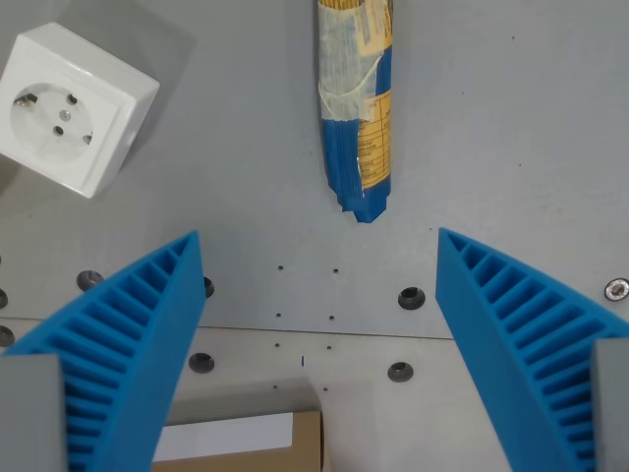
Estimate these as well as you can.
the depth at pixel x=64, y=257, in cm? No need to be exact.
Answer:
38 centimetres.
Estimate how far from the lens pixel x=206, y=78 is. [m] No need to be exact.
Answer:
0.33 metres.
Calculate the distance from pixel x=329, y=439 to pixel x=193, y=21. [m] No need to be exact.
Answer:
0.30 metres.
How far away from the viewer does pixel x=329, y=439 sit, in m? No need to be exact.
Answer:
0.44 metres.
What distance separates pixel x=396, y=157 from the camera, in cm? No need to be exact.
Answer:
35 centimetres.
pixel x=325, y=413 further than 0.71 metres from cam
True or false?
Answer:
False.
